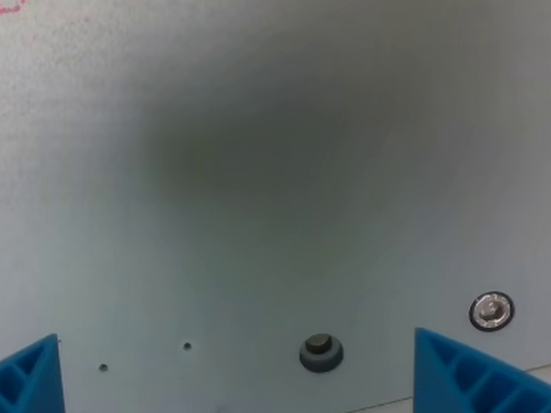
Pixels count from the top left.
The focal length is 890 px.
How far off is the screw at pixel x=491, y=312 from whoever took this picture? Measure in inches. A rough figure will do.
roughly 14 in
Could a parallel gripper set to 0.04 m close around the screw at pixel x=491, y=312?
yes
